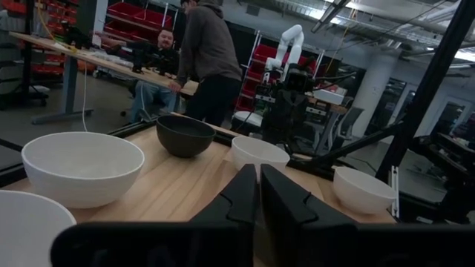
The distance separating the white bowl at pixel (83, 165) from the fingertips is 389 mm.
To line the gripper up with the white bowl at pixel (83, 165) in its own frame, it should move 267 mm to the left and 124 mm down.
